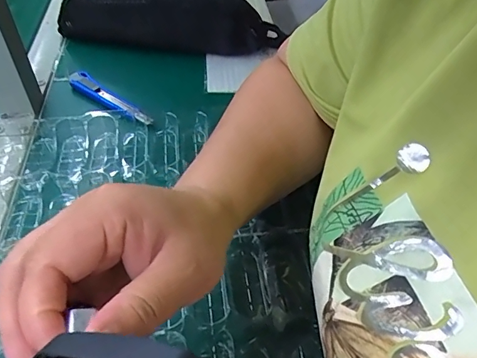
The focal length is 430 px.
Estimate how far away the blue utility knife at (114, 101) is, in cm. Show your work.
Opposite edges: (71, 73), (146, 125)
Actual size across the line of sight ≈ 10.7 cm
Size in pixels = √((146 - 71)² + (125 - 73)²) = 91 px
Depth = focal length × actual size / size in pixels = 430 × 10.7 / 91 = 50.6 cm
